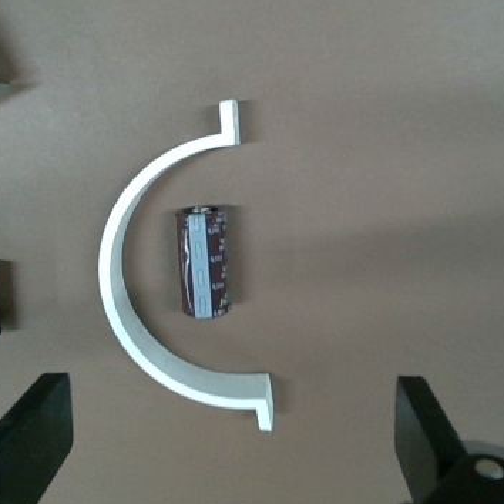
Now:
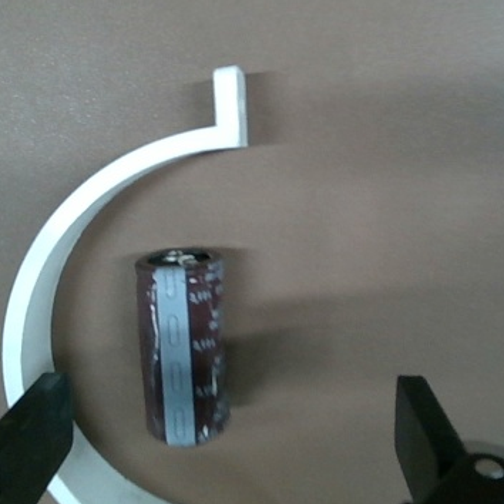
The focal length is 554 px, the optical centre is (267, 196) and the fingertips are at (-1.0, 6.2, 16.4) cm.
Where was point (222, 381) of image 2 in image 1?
[227, 280]
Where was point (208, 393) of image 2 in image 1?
[219, 287]
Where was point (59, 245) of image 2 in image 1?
[128, 208]
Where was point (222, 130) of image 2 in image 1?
[225, 135]
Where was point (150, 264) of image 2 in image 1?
[184, 213]
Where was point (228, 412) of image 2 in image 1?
[231, 302]
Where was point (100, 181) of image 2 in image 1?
[151, 168]
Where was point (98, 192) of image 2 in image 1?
[151, 175]
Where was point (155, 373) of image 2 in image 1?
[188, 276]
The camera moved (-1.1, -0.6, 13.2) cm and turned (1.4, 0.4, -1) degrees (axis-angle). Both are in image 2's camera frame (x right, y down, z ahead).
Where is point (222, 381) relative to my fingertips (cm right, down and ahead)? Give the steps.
Same point in image 1: (227, 280)
Lens distortion: small
Corrected for the turn = (227, 280) rotated by (-1.4, -0.4, 1) degrees = (221, 293)
Shift in y = 293 - 381 = -88 px
Pixels from centre = 293 - 196 = 97 px
Depth = (focal length · move down - pixels from centre · move ahead) / shift = (554 · (-0.6) - 97 · 13.2) / (-88) = (-332.4 - 1280.4) / (-88) = -1612.8 / (-88) = 18.3 cm
Right of the camera = (x - centre x) · depth / focal length = (222 - 267) · 18.3 / 554 = -1.5 cm
Down from the camera = (y - centre y) · depth / focal length = (381 - 196) · 18.3 / 554 = 6.1 cm
From the fingertips = (right, down, depth) - fingertips = (-1.5, 6.1, 18.3) - (-1.0, 6.2, 16.4) = (-0.5, -0.1, 1.9) cm
Between the fingers? no
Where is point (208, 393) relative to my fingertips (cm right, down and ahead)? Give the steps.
Same point in image 1: (219, 287)
Lens distortion: small
Corrected for the turn = (219, 287) rotated by (-1.4, -0.4, 1) degrees = (213, 300)
Shift in y = 300 - 393 = -93 px
Pixels from centre = 300 - 196 = 104 px
Depth = (focal length · move down - pixels from centre · move ahead) / shift = (554 · (-0.6) - 104 · 13.2) / (-93) = (-332.4 - 1372.8) / (-93) = -1705.2 / (-93) = 18.3 cm
Right of the camera = (x - centre x) · depth / focal length = (208 - 267) · 18.3 / 554 = -1.9 cm
Down from the camera = (y - centre y) · depth / focal length = (393 - 196) · 18.3 / 554 = 6.5 cm
From the fingertips = (right, down, depth) - fingertips = (-1.9, 6.5, 18.3) - (-1.0, 6.2, 16.4) = (-0.9, 0.3, 1.9) cm
Between the fingers? no
